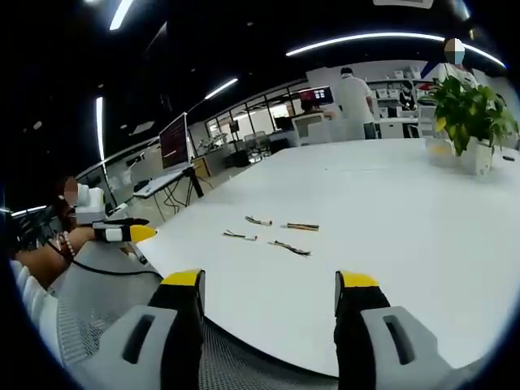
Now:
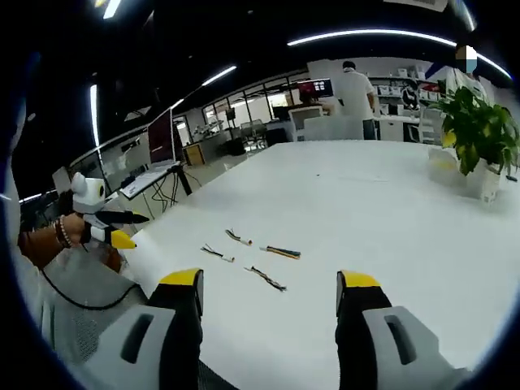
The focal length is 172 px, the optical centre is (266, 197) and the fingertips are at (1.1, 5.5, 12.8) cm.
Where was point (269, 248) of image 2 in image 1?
[289, 225]
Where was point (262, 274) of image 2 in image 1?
[286, 245]
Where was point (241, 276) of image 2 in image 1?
[264, 250]
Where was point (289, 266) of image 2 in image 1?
[310, 237]
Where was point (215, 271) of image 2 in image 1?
[237, 250]
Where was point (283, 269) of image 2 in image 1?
[305, 239]
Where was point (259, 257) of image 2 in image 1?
[280, 233]
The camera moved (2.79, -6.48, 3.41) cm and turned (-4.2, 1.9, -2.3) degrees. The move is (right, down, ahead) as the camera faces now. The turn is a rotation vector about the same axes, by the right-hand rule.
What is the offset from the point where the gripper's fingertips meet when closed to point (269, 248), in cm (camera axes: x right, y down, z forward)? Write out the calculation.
In image 1: (289, 225)
Lens distortion: small
With the camera's turn undone = (289, 225) rotated by (4.2, -1.9, 2.3) degrees = (282, 213)
Parallax in y = 213 - 248 = -35 px
Pixels from centre = 213 - 197 = 16 px
Depth = (focal length * move down - pixels from centre * move ahead) / parallax = (172 * (-6.48) - 16 * 3.41) / (-35) = (-1114.56 - 54.56) / (-35) = -1169.12 / (-35) = 33.4 cm
Right of the camera ~ 0.6 cm
Down from the camera ~ 10.2 cm
Offset = (right, down, depth) - fingertips = (0.6, 10.2, 33.4) - (1.1, 5.5, 12.8) = (-0.5, 4.7, 20.6) cm
Would the fingertips close on that exact spot? no
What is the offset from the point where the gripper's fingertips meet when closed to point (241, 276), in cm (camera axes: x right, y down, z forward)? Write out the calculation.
In image 1: (264, 250)
Lens distortion: too large to triangulate
Estimated depth ~ 27.7 cm
Right of the camera ~ -4.3 cm
Down from the camera ~ 13.8 cm
Offset = (right, down, depth) - fingertips = (-4.3, 13.8, 27.7) - (1.1, 5.5, 12.8) = (-5.4, 8.3, 14.9) cm
Would the fingertips close on that exact spot? no
